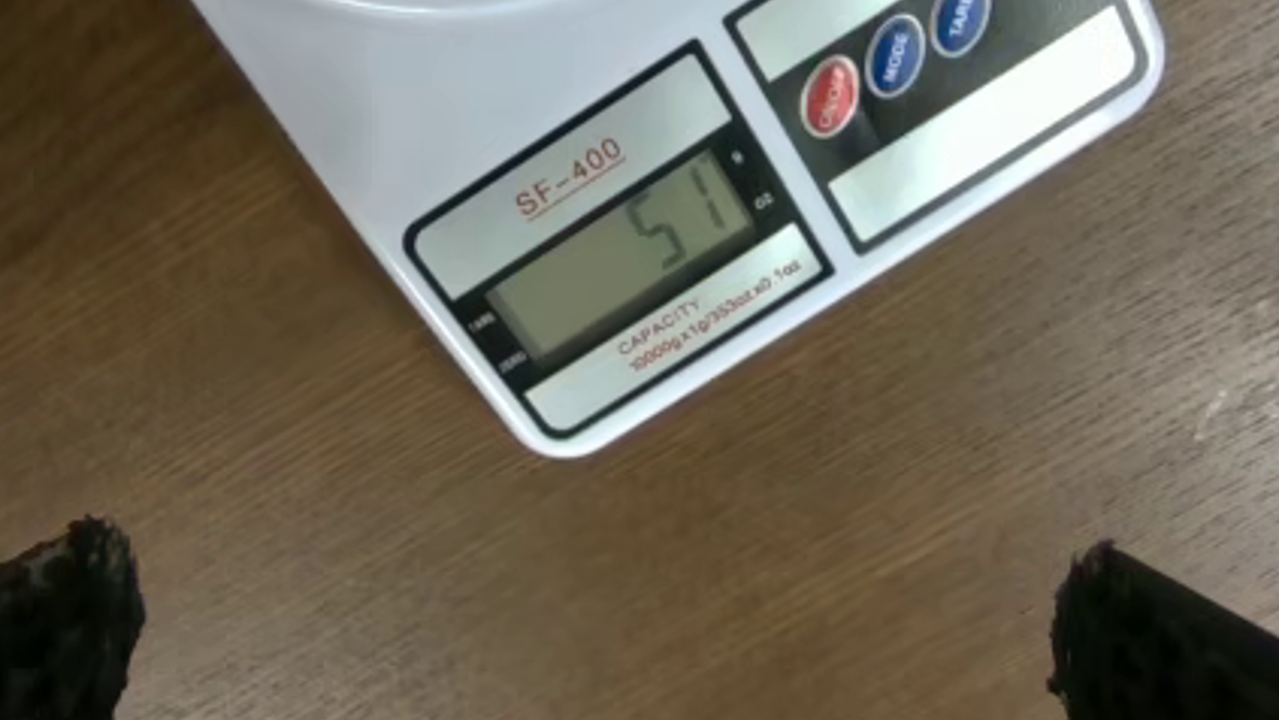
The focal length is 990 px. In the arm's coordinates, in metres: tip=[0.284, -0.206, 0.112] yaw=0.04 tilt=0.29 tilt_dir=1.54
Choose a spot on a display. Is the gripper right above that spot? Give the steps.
Display: at (678, 219)
Spot straight below the gripper: (600, 327)
Offset right in the picture ~ 0.016 m
Offset up in the picture ~ 0.022 m
Picture right, in the arm's axes = (cos(yaw), sin(yaw)) = (cos(0.04), sin(0.04)) = (0.999, 0.040)
Picture up, in the arm's axes = (-sin(yaw), cos(yaw)) = (-0.040, 0.999)
Move = offset right * picture right + offset up * picture up = 0.016 * (0.999, 0.040) + 0.022 * (-0.040, 0.999) = (0.015, 0.023) m
Target = tip + move = (0.284, -0.206) + (0.015, 0.023) = (0.299, -0.183) m
Length of the move = sqrt(0.015**2 + 0.023**2) = 0.027 m
Lined up (within 0.02 m)? 0.027 >= 0.02, so no
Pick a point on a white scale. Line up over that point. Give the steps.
White scale: at (657, 89)
Spot straight below the gripper: (600, 327)
Offset right in the picture ~ 0.011 m
Offset up in the picture ~ 0.048 m
Picture right, in the arm's axes = (cos(yaw), sin(yaw)) = (cos(0.04), sin(0.04)) = (0.999, 0.040)
Picture up, in the arm's axes = (-sin(yaw), cos(yaw)) = (-0.040, 0.999)
Move = offset right * picture right + offset up * picture up = 0.011 * (0.999, 0.040) + 0.048 * (-0.040, 0.999) = (0.009, 0.048) m
Target = tip + move = (0.284, -0.206) + (0.009, 0.048) = (0.293, -0.158) m
Length of the move = sqrt(0.009**2 + 0.048**2) = 0.049 m
Lined up to begin with (within 0.02 m)? 0.049 >= 0.02, so no
